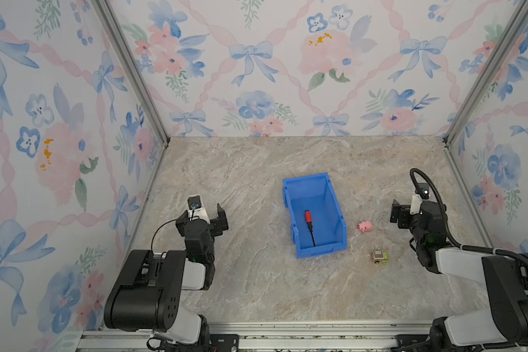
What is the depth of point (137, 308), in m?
0.445
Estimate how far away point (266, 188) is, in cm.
107.7
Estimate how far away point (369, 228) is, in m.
0.959
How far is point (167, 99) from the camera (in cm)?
111.2
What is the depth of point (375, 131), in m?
1.234
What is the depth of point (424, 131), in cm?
123.7
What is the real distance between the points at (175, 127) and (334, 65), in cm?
67.7
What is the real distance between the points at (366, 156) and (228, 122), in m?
0.568
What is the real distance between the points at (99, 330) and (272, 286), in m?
0.493
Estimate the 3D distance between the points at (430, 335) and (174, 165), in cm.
97.6
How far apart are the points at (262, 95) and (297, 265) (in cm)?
61.7
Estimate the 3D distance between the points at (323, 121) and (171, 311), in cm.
90.2
